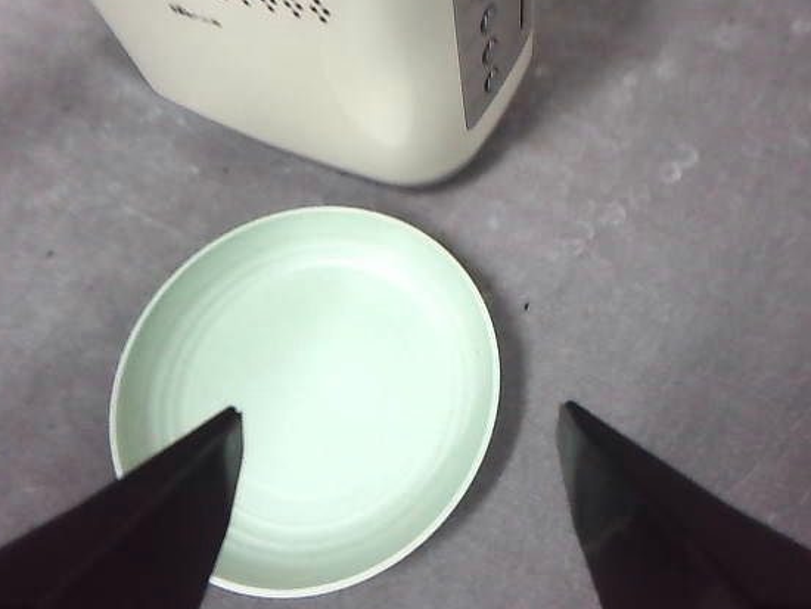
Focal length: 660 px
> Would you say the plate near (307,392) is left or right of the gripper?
Left
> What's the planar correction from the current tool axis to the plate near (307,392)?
49mm left and 118mm down
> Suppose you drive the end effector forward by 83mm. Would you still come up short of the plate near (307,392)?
Yes
